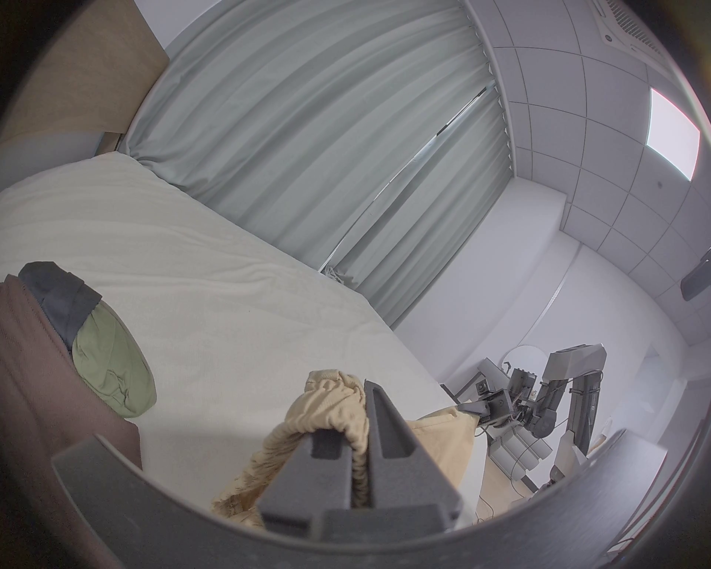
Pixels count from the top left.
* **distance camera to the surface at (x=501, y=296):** 188.9 cm.
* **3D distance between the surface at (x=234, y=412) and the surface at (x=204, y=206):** 98.3 cm.
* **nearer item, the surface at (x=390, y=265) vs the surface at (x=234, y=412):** The surface at (x=234, y=412).
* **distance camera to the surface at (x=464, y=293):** 205.3 cm.
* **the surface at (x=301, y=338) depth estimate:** 53.0 cm.
